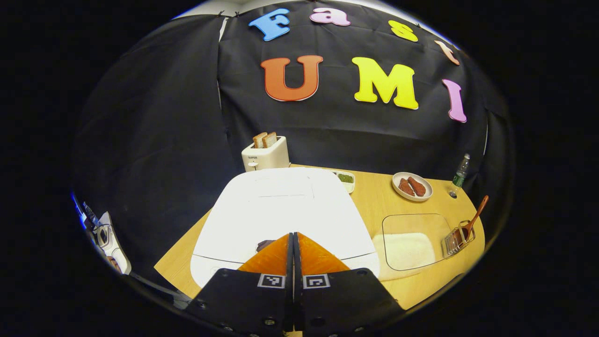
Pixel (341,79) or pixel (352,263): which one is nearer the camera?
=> Pixel (352,263)
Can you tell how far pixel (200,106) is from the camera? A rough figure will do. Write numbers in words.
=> Fifty-eight centimetres
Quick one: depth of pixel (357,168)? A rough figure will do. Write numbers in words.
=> Seventy-four centimetres
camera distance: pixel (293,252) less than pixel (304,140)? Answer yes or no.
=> Yes
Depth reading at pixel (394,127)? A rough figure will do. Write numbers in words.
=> Fifty-eight centimetres
